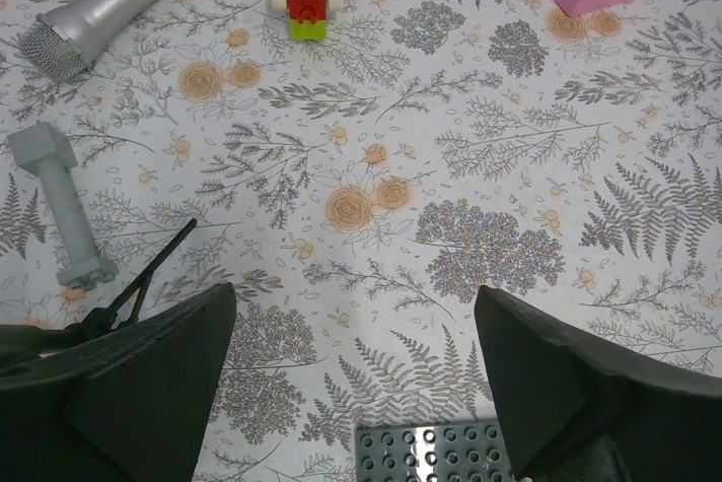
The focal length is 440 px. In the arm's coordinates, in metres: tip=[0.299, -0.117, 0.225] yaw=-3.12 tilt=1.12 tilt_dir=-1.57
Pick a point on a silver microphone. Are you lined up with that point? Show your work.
Silver microphone: pixel (79, 30)
Where the gripper would land if lowered vertically: (340, 330)
Error right in the picture ≈ -0.224 m
Error up in the picture ≈ 0.242 m
Picture right, in the arm's axes = (cos(yaw), sin(yaw)) = (cos(-3.12), sin(-3.12)) = (-1.000, -0.022)
Picture up, in the arm's axes = (-sin(yaw), cos(yaw)) = (0.022, -1.000)
Move = error right × picture right + error up × picture up = -0.224 × (-1.000, -0.022) + 0.242 × (0.022, -1.000) = (0.229, -0.237) m
Target = tip + move = (0.299, -0.117) + (0.229, -0.237) = (0.528, -0.354) m
Distance to move = √(0.229² + (-0.237)²) = 0.330 m
Lined up (within 0.02 m)? 0.330 ≥ 0.02, so no
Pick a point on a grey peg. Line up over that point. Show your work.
Grey peg: pixel (63, 202)
Where the gripper would land if lowered vertically: (340, 330)
Error right in the picture ≈ -0.224 m
Error up in the picture ≈ 0.097 m
Picture right, in the arm's axes = (cos(yaw), sin(yaw)) = (cos(-3.12), sin(-3.12)) = (-1.000, -0.022)
Picture up, in the arm's axes = (-sin(yaw), cos(yaw)) = (0.022, -1.000)
Move = error right × picture right + error up × picture up = -0.224 × (-1.000, -0.022) + 0.097 × (0.022, -1.000) = (0.226, -0.092) m
Target = tip + move = (0.299, -0.117) + (0.226, -0.092) = (0.525, -0.209) m
Distance to move = √(0.226² + (-0.092)²) = 0.244 m
Lined up before the move (within 0.02 m)? 0.244 ≥ 0.02, so no
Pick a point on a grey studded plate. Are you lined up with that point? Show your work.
Grey studded plate: pixel (435, 453)
Where the gripper would land if lowered vertically: (340, 330)
Error right in the picture ≈ 0.073 m
Error up in the picture ≈ -0.092 m
Picture right, in the arm's axes = (cos(yaw), sin(yaw)) = (cos(-3.12), sin(-3.12)) = (-1.000, -0.022)
Picture up, in the arm's axes = (-sin(yaw), cos(yaw)) = (0.022, -1.000)
Move = error right × picture right + error up × picture up = 0.073 × (-1.000, -0.022) + (-0.092) × (0.022, -1.000) = (-0.075, 0.090) m
Target = tip + move = (0.299, -0.117) + (-0.075, 0.090) = (0.224, -0.027) m
Distance to move = √((-0.075)² + 0.090²) = 0.117 m
Lined up (within 0.02 m)? 0.117 ≥ 0.02, so no
